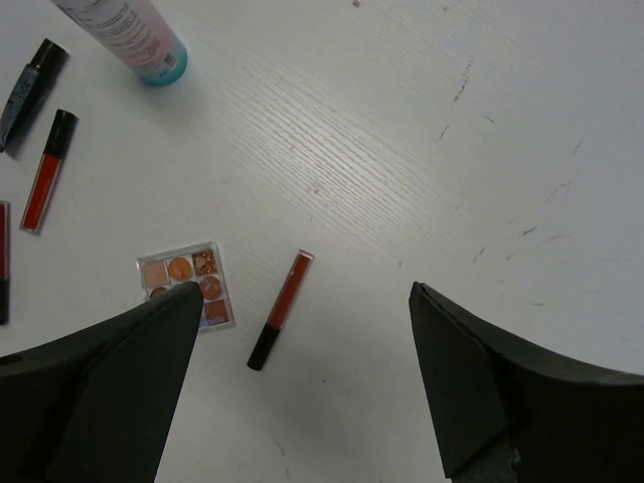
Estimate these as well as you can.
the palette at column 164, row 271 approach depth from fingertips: 10.8 centimeters
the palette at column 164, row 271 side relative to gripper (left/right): left
